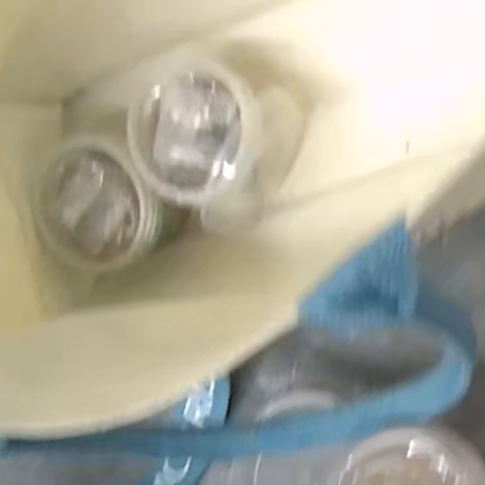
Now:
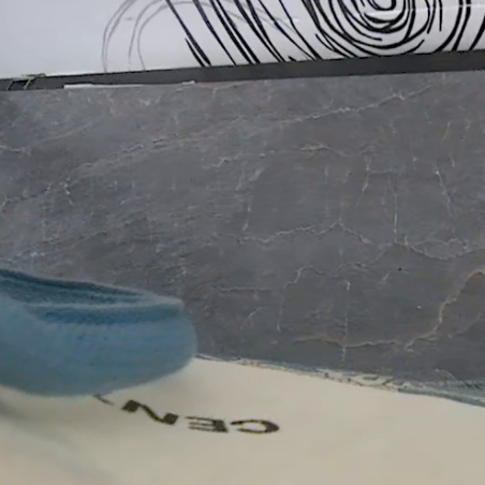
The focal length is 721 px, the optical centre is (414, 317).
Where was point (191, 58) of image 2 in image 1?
out of view
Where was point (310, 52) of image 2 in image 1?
out of view
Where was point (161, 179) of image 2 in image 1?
out of view
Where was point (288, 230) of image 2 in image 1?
out of view
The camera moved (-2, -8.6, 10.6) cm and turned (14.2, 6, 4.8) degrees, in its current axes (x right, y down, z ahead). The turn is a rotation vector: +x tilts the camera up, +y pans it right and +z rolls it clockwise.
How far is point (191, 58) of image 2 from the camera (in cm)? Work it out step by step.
In image 1: out of view, so can't triangulate
Depth ≈ 55.1 cm
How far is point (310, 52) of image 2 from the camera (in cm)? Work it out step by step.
In image 1: out of view, so can't triangulate
Depth ≈ 51.2 cm
